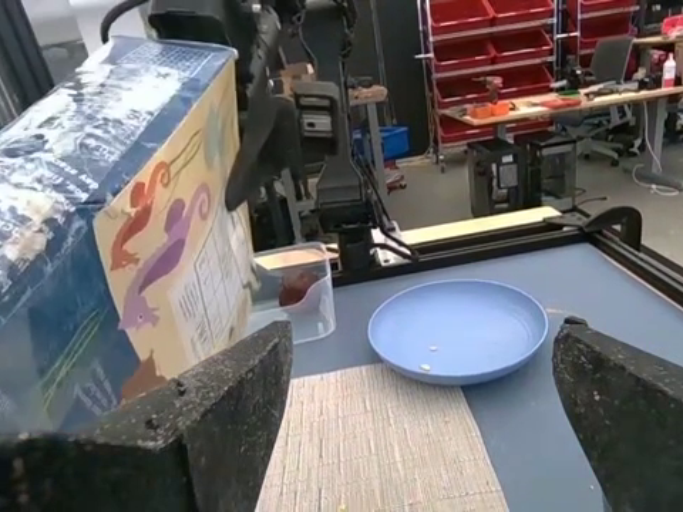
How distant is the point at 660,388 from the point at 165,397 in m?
0.075

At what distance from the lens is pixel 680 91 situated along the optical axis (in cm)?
269.3

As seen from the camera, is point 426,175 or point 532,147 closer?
point 532,147

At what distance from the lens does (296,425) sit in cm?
44.5

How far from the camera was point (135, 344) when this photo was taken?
0.194 metres

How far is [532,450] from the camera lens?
0.362 meters

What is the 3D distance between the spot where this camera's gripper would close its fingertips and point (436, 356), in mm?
412

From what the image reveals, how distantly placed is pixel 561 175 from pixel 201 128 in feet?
10.618

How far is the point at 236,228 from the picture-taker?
0.303 m

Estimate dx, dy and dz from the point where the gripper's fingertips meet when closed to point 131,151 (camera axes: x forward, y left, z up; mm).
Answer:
(79, 102, 61)

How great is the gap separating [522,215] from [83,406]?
0.786 m

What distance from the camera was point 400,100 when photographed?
12.761ft

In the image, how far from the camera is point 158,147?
197mm

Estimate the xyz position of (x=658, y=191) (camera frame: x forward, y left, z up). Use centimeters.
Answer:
(303.9, -222.4, 45.7)

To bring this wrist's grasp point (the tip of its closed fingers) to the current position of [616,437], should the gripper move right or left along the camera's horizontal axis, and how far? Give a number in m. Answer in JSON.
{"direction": "right", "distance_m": 0.030}

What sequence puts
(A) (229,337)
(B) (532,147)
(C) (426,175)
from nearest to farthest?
(A) (229,337)
(B) (532,147)
(C) (426,175)

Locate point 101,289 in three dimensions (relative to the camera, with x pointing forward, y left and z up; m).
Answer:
(0.172, 0.087, -0.012)

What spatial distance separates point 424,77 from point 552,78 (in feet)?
3.417

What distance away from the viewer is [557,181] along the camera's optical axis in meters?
3.039

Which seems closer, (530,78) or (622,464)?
(622,464)

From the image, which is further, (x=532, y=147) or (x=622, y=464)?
(x=532, y=147)

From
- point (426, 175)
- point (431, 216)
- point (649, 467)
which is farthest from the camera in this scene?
point (426, 175)

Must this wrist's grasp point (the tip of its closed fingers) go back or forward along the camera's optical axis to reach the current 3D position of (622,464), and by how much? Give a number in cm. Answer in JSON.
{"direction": "back", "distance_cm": 3.3}

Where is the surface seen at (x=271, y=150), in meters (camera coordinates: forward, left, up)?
(0.319, 0.048, 0.073)

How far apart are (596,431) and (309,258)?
23.74 inches

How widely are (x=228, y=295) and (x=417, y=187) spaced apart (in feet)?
12.724

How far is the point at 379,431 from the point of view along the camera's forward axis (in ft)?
1.363
